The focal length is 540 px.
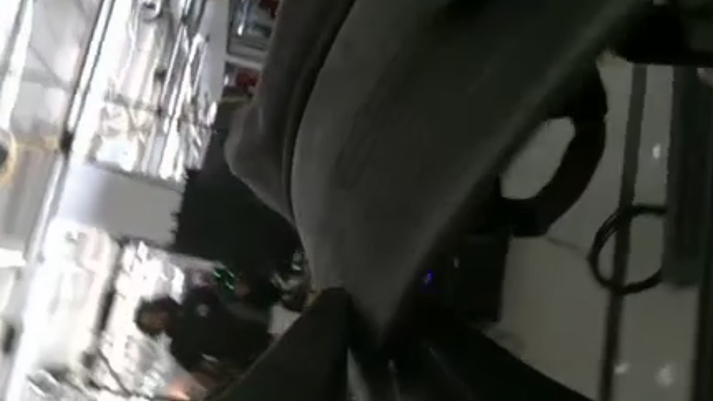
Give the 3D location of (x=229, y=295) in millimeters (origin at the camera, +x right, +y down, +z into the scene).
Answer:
(-720, 539, 2983)

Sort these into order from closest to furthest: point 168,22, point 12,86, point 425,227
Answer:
point 425,227 < point 12,86 < point 168,22

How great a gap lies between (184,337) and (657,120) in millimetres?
2435

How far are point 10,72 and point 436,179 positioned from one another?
3.692 m

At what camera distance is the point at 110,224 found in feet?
10.719

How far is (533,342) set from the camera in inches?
90.27

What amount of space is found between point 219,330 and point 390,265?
301.5 centimetres

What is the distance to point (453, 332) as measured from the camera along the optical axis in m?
0.083

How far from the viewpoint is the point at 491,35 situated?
0.089 m

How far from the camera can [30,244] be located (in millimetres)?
3141

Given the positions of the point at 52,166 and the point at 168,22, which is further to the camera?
the point at 168,22

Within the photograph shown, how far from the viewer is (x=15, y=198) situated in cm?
315.7

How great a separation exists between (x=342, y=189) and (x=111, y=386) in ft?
11.506

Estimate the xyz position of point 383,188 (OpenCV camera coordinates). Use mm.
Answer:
(5, -2, 101)

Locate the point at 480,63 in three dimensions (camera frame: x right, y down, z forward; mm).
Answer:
(20, -22, 89)

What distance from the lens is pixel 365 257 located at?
0.334 feet

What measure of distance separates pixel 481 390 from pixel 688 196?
3.550 ft

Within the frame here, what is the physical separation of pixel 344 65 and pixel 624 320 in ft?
6.527

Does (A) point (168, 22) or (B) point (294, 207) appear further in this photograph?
(A) point (168, 22)

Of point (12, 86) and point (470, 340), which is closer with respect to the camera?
point (470, 340)

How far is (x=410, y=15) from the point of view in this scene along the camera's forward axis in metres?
0.100

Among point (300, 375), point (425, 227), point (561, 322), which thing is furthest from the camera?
point (561, 322)

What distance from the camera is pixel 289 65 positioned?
128 millimetres
